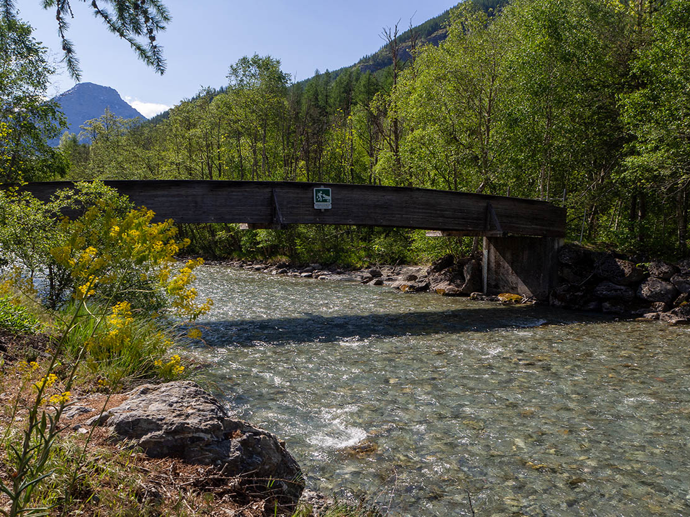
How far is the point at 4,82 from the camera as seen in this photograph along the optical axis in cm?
1749

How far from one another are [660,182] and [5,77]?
2434cm

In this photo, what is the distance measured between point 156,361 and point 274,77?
30.4m

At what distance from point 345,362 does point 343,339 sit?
76.1 inches

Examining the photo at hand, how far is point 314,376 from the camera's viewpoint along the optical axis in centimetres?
762

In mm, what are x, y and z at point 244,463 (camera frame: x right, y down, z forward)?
(-674, 1371, 3078)

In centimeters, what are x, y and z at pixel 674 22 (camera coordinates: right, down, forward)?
(1218, -874, 1746)

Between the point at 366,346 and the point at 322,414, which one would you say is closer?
the point at 322,414

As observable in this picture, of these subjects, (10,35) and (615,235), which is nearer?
(10,35)

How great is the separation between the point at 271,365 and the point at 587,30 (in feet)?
64.6

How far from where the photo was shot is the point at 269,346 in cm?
960

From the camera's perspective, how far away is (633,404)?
6.67 meters

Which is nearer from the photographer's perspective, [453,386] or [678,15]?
[453,386]

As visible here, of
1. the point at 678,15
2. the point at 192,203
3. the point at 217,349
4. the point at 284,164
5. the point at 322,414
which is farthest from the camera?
the point at 284,164

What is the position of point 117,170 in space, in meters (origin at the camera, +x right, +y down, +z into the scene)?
(-18.31, -7.06, 36.87)

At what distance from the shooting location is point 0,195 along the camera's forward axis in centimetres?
766

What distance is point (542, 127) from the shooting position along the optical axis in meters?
19.6

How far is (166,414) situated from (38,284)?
34.5ft

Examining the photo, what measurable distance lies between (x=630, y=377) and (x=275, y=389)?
5.93m

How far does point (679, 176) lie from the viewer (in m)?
14.8

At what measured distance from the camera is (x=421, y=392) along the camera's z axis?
692cm

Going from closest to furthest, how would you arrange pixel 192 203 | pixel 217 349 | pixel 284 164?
1. pixel 217 349
2. pixel 192 203
3. pixel 284 164

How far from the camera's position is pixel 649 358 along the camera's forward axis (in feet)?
30.3
